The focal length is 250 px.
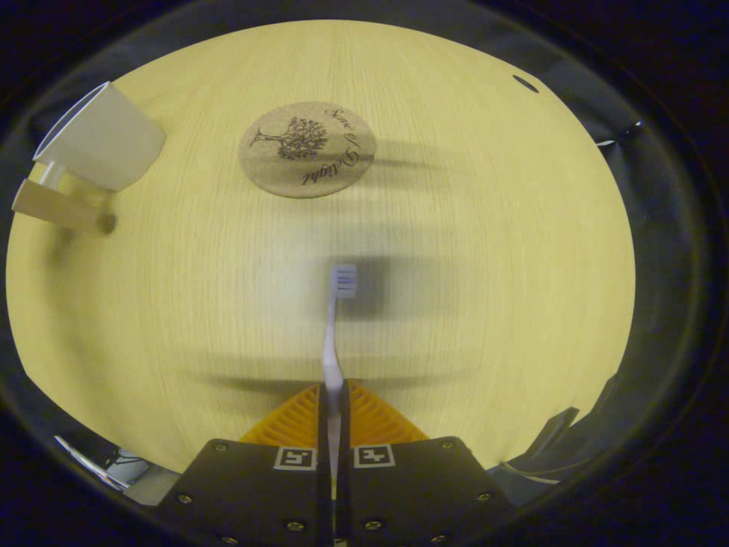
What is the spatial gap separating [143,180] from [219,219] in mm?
97

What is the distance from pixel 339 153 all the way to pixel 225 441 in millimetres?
203

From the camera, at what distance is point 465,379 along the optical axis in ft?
0.574

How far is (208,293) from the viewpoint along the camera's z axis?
0.475ft

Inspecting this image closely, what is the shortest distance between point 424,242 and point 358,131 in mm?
112

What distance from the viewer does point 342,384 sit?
142 mm

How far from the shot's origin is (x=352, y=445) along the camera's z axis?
0.073 metres

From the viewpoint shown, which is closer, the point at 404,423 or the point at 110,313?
the point at 404,423

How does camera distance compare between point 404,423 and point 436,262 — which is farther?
point 436,262

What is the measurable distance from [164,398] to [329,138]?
27.4cm

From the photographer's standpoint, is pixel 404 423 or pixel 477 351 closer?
pixel 404 423

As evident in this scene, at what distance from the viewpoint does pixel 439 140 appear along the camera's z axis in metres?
0.190

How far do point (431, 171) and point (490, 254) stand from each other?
0.089m

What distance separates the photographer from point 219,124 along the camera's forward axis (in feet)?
0.489

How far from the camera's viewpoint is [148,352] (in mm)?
131

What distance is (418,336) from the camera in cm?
17.0

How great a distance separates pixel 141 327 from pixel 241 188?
0.144 metres

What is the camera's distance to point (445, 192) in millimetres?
186

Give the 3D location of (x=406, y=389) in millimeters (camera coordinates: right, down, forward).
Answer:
(35, 95, 166)

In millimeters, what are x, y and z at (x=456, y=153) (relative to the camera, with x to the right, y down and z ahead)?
(87, -123, 193)

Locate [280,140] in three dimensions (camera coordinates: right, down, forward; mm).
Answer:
(-57, -116, 157)
